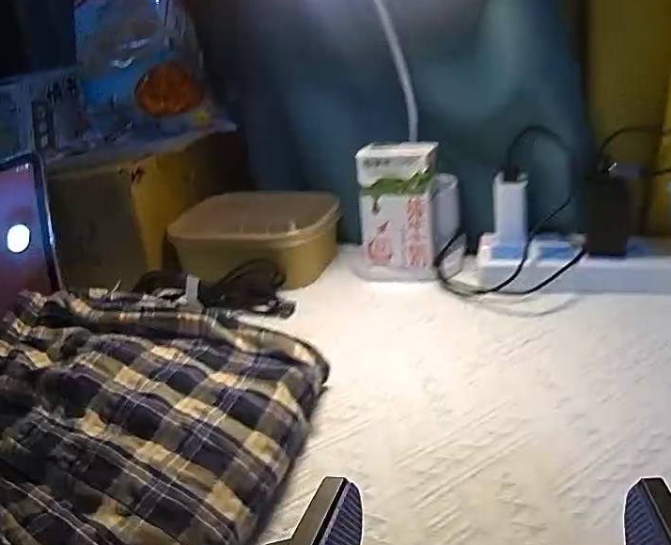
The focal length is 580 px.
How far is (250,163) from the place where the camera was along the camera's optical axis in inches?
25.56

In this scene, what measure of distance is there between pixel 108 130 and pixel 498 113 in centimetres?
39.9

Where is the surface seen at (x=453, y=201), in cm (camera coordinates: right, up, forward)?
(10.9, 6.8, 53.6)

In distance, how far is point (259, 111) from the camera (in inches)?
23.57

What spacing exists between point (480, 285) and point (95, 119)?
439mm

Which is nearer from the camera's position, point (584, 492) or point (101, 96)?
point (584, 492)

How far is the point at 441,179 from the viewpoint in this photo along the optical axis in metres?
0.530

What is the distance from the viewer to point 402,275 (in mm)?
523

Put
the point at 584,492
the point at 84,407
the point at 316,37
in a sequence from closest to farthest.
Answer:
the point at 584,492 < the point at 84,407 < the point at 316,37

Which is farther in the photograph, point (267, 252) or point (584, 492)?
point (267, 252)

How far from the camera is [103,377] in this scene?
0.329m

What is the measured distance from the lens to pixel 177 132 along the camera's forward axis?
0.574m

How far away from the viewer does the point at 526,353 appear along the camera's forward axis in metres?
0.391

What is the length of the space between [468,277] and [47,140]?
1.590ft

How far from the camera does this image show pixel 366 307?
1.601ft

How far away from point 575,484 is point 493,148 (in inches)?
12.43

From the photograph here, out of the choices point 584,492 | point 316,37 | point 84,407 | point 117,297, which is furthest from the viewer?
point 316,37

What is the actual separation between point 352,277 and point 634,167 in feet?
0.896

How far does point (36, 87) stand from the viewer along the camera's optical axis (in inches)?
22.05

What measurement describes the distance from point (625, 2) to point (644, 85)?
0.074 m

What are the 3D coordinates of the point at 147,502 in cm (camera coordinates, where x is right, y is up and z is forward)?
(-10.0, -10.8, 26.3)

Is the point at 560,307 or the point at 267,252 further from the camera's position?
the point at 267,252

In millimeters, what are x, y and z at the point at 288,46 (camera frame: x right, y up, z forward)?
(-54, 216, 530)
